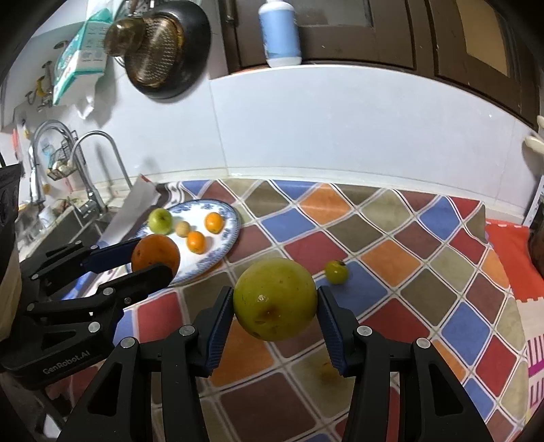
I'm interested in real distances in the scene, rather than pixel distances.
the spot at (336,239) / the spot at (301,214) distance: 8.4 cm
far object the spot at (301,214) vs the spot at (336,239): the spot at (301,214)
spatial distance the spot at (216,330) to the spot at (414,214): 35.2 cm
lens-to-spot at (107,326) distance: 7.1 cm
